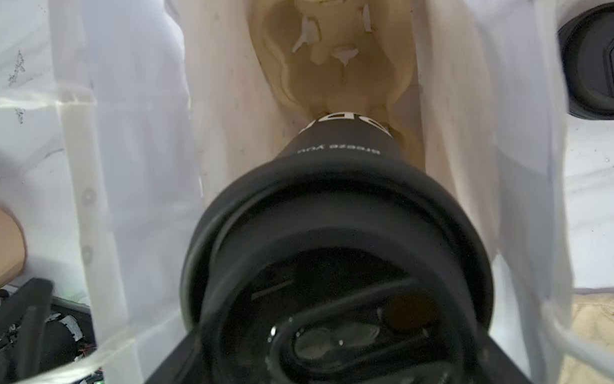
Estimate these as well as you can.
How much depth separates point (293, 316) from point (602, 308)? In millimeters, please. A rough figure will do. Reply in plain English.
Answer:
Looks like 221 mm.
From this vantage point, how far off is point (589, 234)? In millimeters, please. A rough figure will do. Reply in plain English.
Answer:
300 mm or so.
Point (572, 66) or point (18, 219), farther from camera? Reply in plain English.
Answer:
Looks like point (18, 219).
Depth reading at point (190, 348)? In millimeters, please. A rough figure will do. Reply in plain English.
Answer:
Estimated at 88 mm.
how far point (19, 168) from point (18, 219)
In millimeters, please. A rough figure will do. Reply in plain English.
Answer:
Straight line: 70 mm.
Along the viewing direction, how far away is point (19, 168)? In millimeters, please. A rough figure will do. Reply in plain English.
Answer:
I'd estimate 494 mm.
Report the point-to-point distance between point (572, 66) and point (589, 234). In millimeters, please. A rough figure will do. Reply in plain English.
Answer:
Looks like 149 mm.
